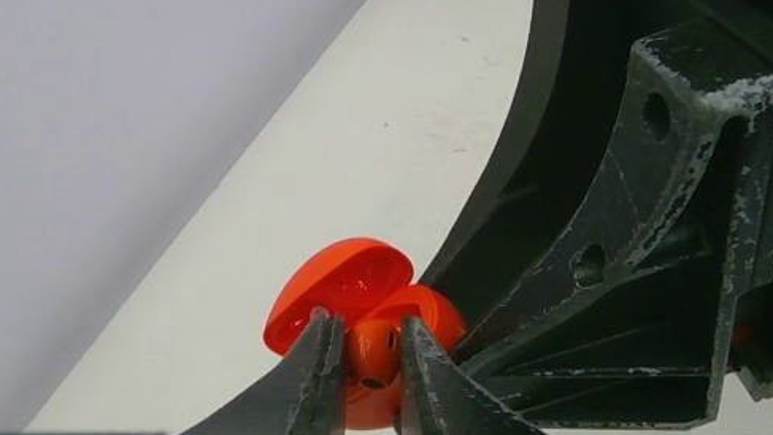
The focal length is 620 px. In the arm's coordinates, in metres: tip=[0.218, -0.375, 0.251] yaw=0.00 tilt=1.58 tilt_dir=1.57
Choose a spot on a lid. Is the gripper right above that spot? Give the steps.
Lid: pixel (353, 273)
Spot straight below the gripper: (374, 330)
Offset right in the picture ≈ -0.006 m
Offset up in the picture ≈ 0.019 m
Picture right, in the arm's axes = (cos(yaw), sin(yaw)) = (cos(0.00), sin(0.00)) = (1.000, 0.000)
Picture up, in the arm's axes = (-sin(yaw), cos(yaw)) = (0.000, 1.000)
Move = offset right * picture right + offset up * picture up = -0.006 * (1.000, 0.000) + 0.019 * (0.000, 1.000) = (-0.006, 0.019) m
New position = tip + move = (0.218, -0.375) + (-0.006, 0.019) = (0.212, -0.356) m
Distance to move = sqrt((-0.006)^2 + 0.019^2) = 0.01992 m
Lined up (within 0.02 m)? 0.01992 < 0.02, so yes
